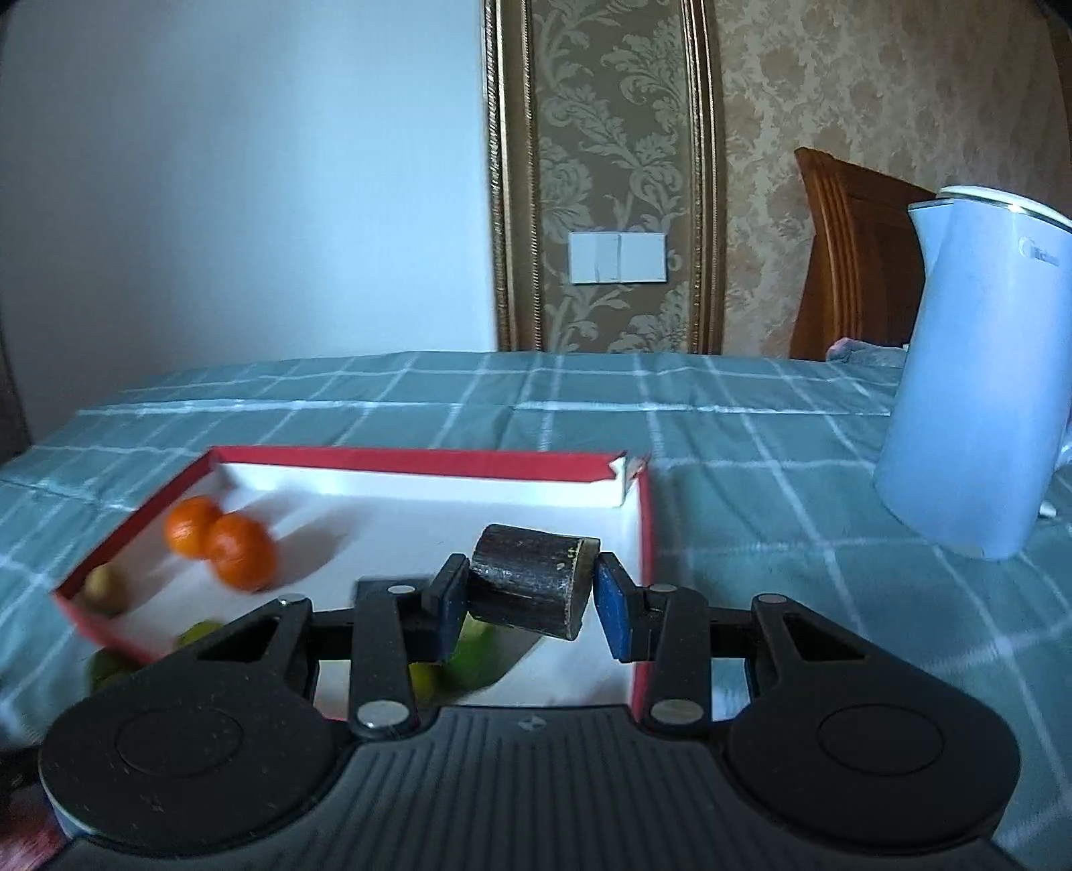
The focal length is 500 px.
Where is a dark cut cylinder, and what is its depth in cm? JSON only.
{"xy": [530, 579], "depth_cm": 12.3}
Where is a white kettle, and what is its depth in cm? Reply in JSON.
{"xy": [943, 482], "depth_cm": 23.8}
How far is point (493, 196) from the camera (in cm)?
72.0
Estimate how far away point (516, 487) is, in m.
0.31
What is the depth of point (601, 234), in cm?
78.2
